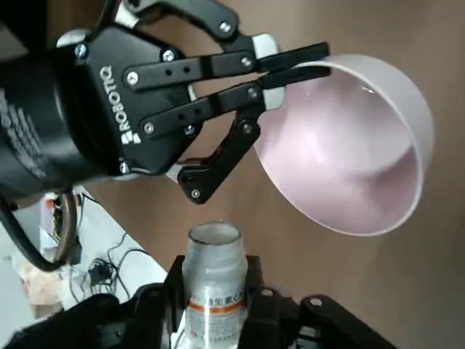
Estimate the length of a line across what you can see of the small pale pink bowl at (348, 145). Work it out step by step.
Actual size ≈ 11.0 cm
Edges: (298, 210), (410, 79)
Size in pixels = √((410 - 298)² + (210 - 79)²) = 172 px
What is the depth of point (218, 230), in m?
0.140
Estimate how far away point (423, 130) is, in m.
0.126
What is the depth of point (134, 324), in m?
0.083
